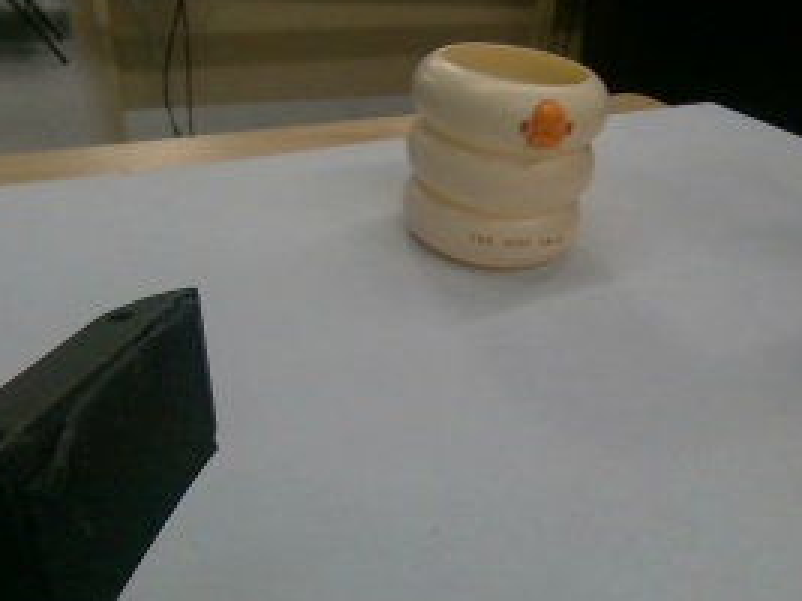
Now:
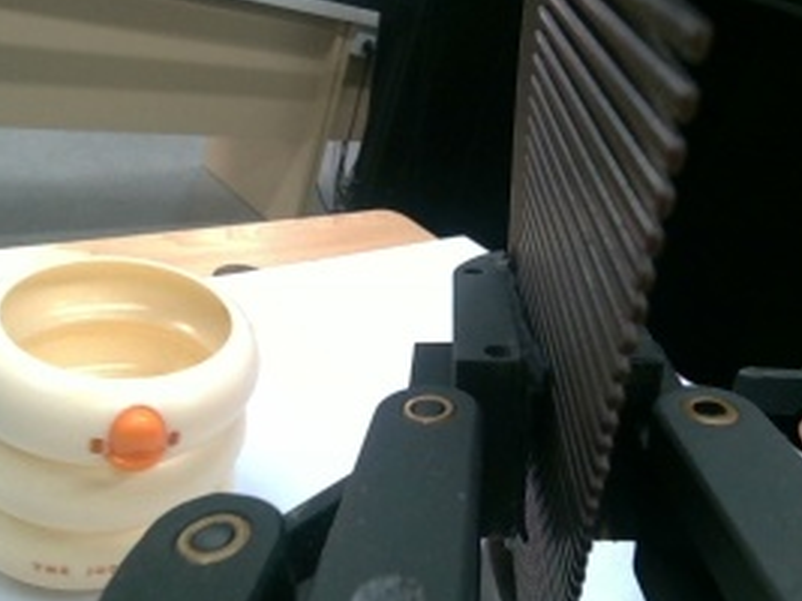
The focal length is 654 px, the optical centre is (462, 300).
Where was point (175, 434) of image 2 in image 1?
[569, 125]
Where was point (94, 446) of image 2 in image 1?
[522, 127]
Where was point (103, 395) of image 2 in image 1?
[526, 92]
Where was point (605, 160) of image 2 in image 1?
on the gripper
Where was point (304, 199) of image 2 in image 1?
hidden
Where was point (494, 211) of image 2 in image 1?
hidden
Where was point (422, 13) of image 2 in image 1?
out of view
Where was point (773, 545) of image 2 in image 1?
on the gripper
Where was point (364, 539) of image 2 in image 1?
on the gripper
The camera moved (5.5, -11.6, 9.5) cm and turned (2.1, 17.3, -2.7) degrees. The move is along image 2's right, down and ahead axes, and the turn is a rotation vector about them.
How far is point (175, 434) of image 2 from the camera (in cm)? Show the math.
Same point in image 1: (569, 125)
Lens distortion: small
Without the rotation = (569, 125) rotated by (-2.1, -17.3, 2.7) degrees = (377, 152)
Disparity in y = 152 − 434 = -282 px
Pixels from centre = 152 − 300 = -148 px
Depth = (focal length × move down − pixels from centre × move ahead) / disparity = (654 × (-11.6) − (-148) × 9.5) / (-282) = (-7586.4 − (-1406)) / (-282) = -6180.4 / (-282) = 21.9 cm
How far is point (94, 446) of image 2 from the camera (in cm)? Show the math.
Same point in image 1: (522, 127)
Lens distortion: small
Without the rotation = (522, 127) rotated by (-2.1, -17.3, 2.7) degrees = (330, 148)
Disparity in y = 148 − 446 = -298 px
Pixels from centre = 148 − 300 = -152 px
Depth = (focal length × move down − pixels from centre × move ahead) / disparity = (654 × (-11.6) − (-152) × 9.5) / (-298) = (-7586.4 − (-1444)) / (-298) = -6142.4 / (-298) = 20.6 cm
